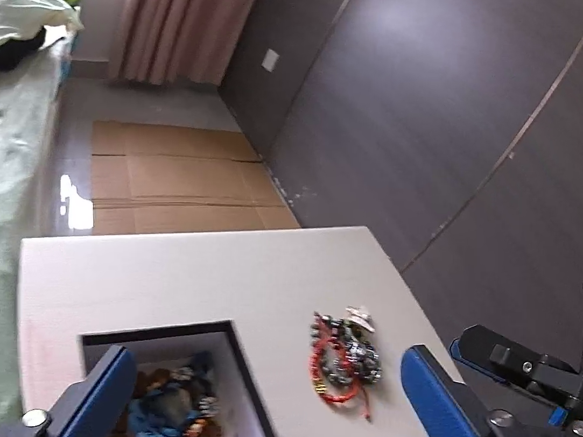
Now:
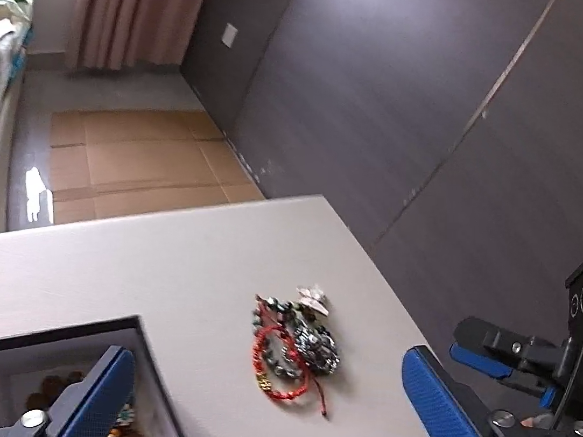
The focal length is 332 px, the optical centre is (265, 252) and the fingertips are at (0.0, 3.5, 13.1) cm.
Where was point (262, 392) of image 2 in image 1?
[317, 395]
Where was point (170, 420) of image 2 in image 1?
[254, 413]
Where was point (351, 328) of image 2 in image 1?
[389, 343]
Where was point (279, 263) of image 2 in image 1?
[331, 284]
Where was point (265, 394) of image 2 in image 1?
[320, 397]
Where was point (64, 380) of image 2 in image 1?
[148, 376]
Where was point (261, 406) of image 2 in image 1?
[316, 407]
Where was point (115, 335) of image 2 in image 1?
[204, 337]
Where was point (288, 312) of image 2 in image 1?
[340, 328]
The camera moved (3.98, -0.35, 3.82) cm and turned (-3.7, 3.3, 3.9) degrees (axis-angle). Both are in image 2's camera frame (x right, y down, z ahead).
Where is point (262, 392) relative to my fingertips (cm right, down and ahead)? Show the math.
Same point in image 1: (317, 395)
Lens distortion: too large to triangulate
Estimated depth ≈ 24.0 cm
Right of the camera ≈ -0.2 cm
Down from the camera ≈ 10.7 cm
Offset = (right, down, depth) - fingertips = (-0.2, 10.7, 24.0) - (0.0, 3.5, 13.1) = (-0.2, 7.2, 10.9) cm
Between the fingers? no
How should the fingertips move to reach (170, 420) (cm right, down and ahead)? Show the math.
Same point in image 1: (254, 413)
Lens distortion: too large to triangulate
Estimated depth ≈ 15.5 cm
Right of the camera ≈ -5.1 cm
Down from the camera ≈ 8.9 cm
Offset = (right, down, depth) - fingertips = (-5.1, 8.9, 15.5) - (0.0, 3.5, 13.1) = (-5.1, 5.4, 2.4) cm
Between the fingers? no
